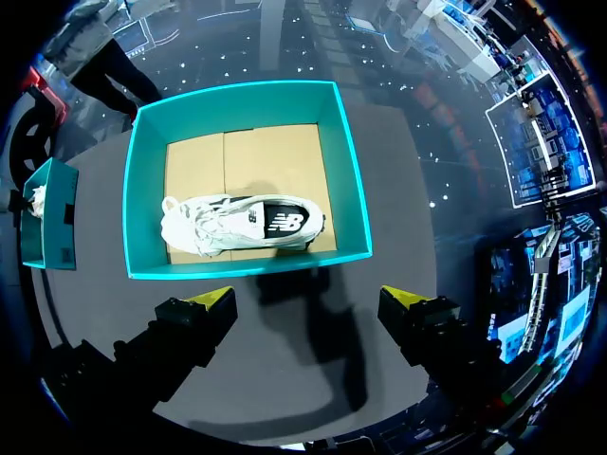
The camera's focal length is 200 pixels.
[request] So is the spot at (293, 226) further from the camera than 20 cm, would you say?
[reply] yep
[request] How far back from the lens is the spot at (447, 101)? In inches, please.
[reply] I'd say 23.8 in.
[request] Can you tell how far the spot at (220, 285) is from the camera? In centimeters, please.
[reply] Estimated at 35.4 cm.
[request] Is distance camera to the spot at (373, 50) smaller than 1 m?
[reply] yep
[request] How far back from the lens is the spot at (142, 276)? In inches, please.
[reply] It's roughly 8.1 in from the lens.
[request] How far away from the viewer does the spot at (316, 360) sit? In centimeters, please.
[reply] Depth: 36.4 cm.
